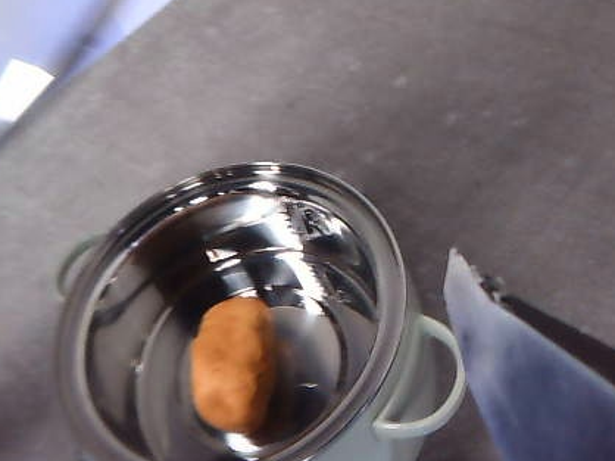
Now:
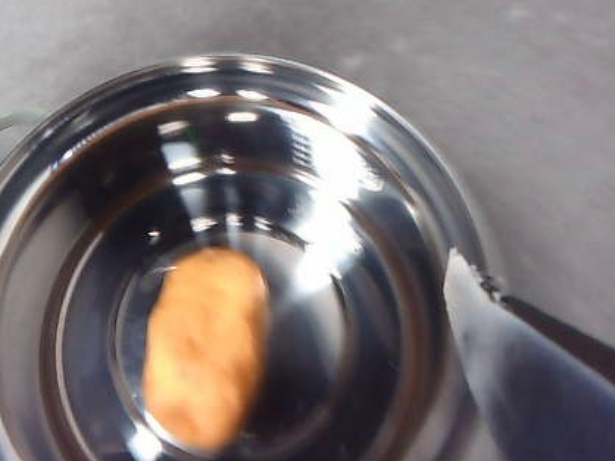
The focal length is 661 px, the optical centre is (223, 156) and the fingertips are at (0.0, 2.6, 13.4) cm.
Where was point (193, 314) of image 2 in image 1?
[218, 333]
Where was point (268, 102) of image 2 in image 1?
[235, 194]
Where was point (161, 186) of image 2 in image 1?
[208, 275]
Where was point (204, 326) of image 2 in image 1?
[225, 338]
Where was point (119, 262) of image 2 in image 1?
[185, 326]
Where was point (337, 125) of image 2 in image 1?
[273, 192]
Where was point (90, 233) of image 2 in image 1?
[161, 309]
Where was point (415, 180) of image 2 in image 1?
[338, 208]
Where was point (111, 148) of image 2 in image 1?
[162, 250]
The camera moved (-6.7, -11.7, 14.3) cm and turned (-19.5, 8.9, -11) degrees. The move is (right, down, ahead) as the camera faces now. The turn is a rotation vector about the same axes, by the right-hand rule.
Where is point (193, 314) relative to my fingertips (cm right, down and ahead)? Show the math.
Match in image 1: (218, 333)
Lens distortion: small
Without the rotation = (218, 333) rotated by (19.5, -8.9, 11) degrees = (104, 92)
Shift in y = 92 − 314 = -222 px
Pixels from centre = 92 − 156 = -64 px
Depth = (focal length × move down − pixels from centre × move ahead) ÷ shift = (661 × (-11.7) − (-64) × 14.3) ÷ (-222) = (-7733.7 − (-915.2)) ÷ (-222) = -6818.5 ÷ (-222) = 30.7 cm
Right of the camera = (x − centre x) × depth ÷ focal length = (193 − 223) × 30.7 ÷ 661 = -1.4 cm
Down from the camera = (y − centre y) × depth ÷ focal length = (314 − 156) × 30.7 ÷ 661 = 7.3 cm
From the fingertips = (right, down, depth) − fingertips = (-1.4, 7.3, 30.7) − (0.0, 2.6, 13.4) = (-1.4, 4.7, 17.3) cm
Between the fingers? no
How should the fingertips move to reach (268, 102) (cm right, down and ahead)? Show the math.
Match in image 1: (235, 194)
Lens distortion: small
Without the rotation = (235, 194) rotated by (19.5, -8.9, 11) degrees = (144, -45)
Shift in y = -45 − 102 = -147 px
Pixels from centre = -45 − 156 = -201 px
Depth = (focal length × move down − pixels from centre × move ahead) ÷ shift = (661 × (-11.7) − (-201) × 14.3) ÷ (-147) = (-7733.7 − (-2874.3)) ÷ (-147) = -4859.4 ÷ (-147) = 33.1 cm
Right of the camera = (x − centre x) × depth ÷ focal length = (268 − 223) × 33.1 ÷ 661 = 2.3 cm
Down from the camera = (y − centre y) × depth ÷ focal length = (102 − 156) × 33.1 ÷ 661 = -2.7 cm
From the fingertips = (right, down, depth) − fingertips = (2.3, -2.7, 33.1) − (0.0, 2.6, 13.4) = (2.3, -5.3, 19.7) cm
Between the fingers? no
